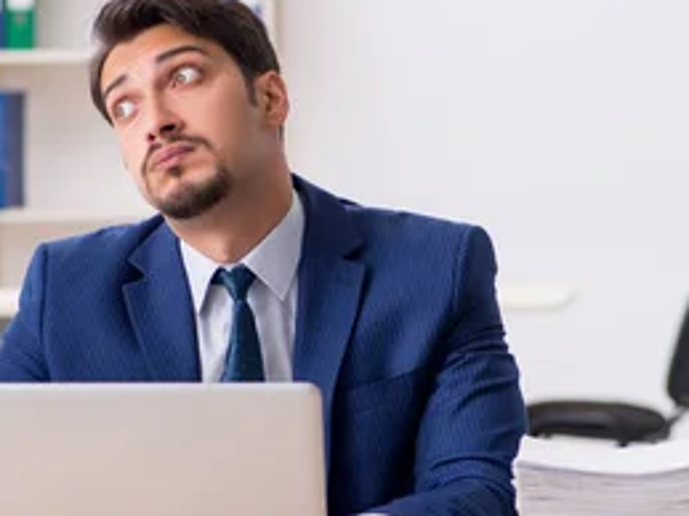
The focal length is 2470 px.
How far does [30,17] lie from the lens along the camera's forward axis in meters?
6.73

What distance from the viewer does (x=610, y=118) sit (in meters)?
6.90

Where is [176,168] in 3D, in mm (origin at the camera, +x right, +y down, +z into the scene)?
(-169, -90, 2513)

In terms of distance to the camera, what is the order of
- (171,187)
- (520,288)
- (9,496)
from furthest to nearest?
(520,288) > (171,187) > (9,496)

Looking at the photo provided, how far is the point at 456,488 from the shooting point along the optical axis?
97.8 inches

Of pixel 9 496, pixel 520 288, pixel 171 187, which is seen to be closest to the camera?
pixel 9 496

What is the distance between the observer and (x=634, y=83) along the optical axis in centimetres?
688

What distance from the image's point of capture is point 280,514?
6.86ft

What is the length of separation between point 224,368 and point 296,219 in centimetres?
18

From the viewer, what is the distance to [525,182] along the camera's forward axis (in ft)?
22.8

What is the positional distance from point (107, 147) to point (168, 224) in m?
4.41

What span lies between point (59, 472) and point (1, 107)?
15.3 ft

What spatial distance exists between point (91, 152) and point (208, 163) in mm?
4571

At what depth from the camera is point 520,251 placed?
22.8ft

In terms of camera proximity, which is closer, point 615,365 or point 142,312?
point 142,312

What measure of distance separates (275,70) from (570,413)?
117 inches

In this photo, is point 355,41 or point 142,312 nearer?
point 142,312

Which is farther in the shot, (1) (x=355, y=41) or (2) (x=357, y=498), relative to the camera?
(1) (x=355, y=41)

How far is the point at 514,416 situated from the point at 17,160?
4353mm

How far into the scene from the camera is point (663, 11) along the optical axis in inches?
270

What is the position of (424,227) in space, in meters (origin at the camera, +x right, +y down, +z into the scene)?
(0.09, -0.03, 2.67)

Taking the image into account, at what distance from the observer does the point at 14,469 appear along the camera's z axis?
211 centimetres

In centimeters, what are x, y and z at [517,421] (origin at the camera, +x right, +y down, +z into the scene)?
(18, 17, 264)
